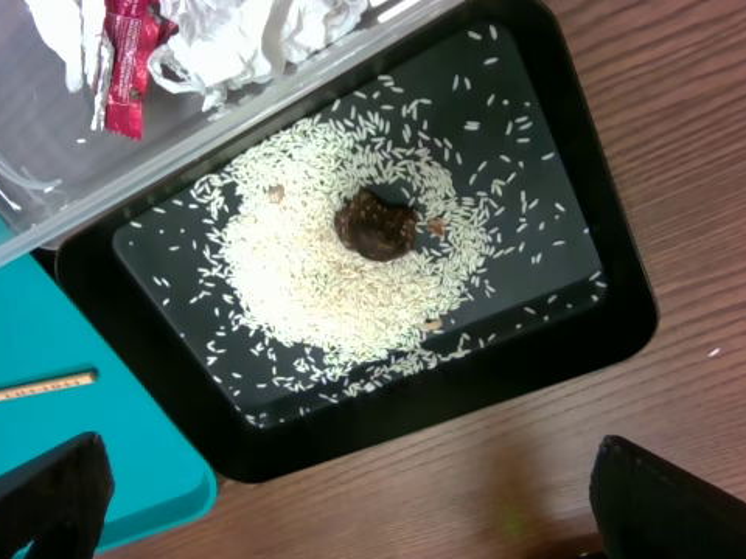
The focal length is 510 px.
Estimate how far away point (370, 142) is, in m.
0.257
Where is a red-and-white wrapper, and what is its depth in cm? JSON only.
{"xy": [129, 22], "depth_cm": 21.4}
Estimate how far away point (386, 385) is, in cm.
32.5
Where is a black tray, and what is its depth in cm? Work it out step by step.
Pixel: (550, 351)
Opposite edges: (105, 337), (603, 160)
Size in pixels = sqrt((603 - 105)^2 + (337 - 160)^2) = 529 px
Actual size: about 28.1 cm
Distance from the camera = focal length * actual size / size in pixels = 510 * 28.1 / 529 = 27.1 cm
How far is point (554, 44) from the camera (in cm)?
20.0
